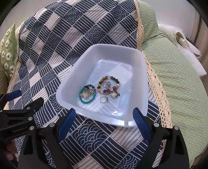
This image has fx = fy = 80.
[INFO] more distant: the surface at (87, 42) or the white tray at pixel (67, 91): the surface at (87, 42)
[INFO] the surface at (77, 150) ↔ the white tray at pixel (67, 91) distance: 16 cm
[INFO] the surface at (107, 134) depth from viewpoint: 17 cm
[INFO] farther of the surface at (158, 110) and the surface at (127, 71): the surface at (127, 71)
